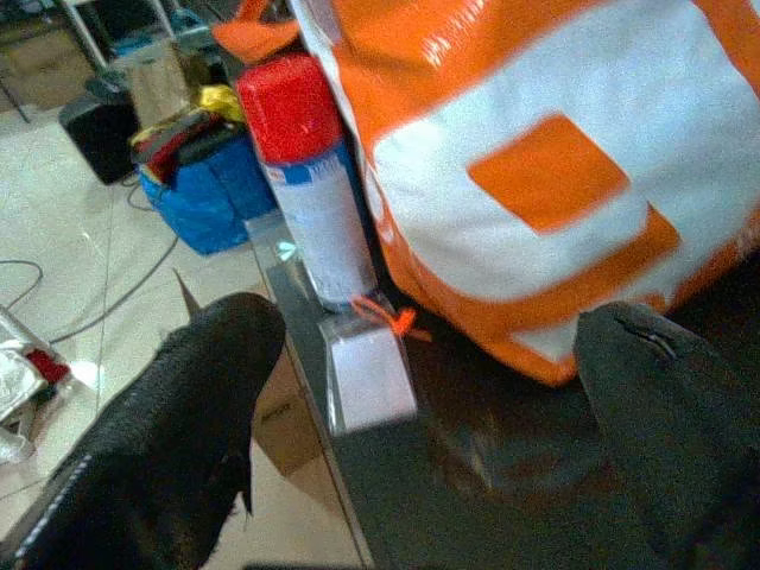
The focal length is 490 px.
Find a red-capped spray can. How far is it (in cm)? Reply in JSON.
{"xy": [286, 97], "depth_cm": 28.8}
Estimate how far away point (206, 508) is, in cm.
6.9
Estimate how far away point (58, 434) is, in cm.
104.1
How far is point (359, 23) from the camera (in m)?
0.22
